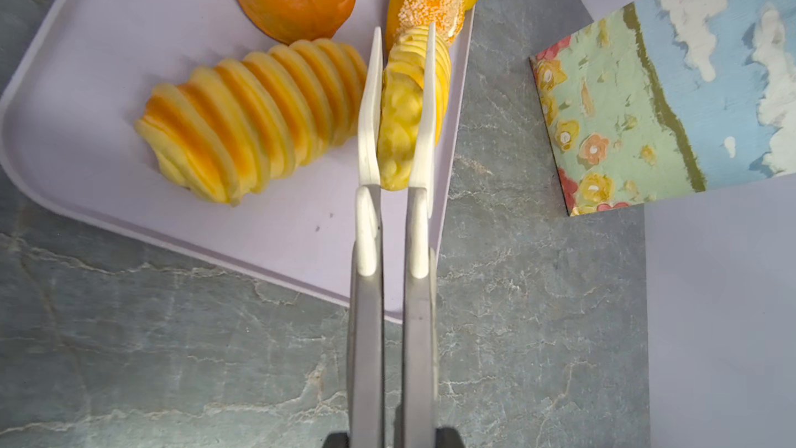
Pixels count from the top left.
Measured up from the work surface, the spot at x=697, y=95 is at 0.159 m.
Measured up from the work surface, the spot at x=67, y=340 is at 0.000 m.
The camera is 0.229 m above the work surface.
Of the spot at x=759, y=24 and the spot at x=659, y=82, the spot at x=659, y=82 is lower.
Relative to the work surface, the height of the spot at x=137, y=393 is 0.000 m.
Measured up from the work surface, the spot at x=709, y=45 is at 0.175 m.
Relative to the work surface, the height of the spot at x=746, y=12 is 0.203 m.
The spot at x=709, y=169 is 0.155 m above the work surface.
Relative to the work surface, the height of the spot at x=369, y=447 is 0.158 m.
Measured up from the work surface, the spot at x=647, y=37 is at 0.128 m.
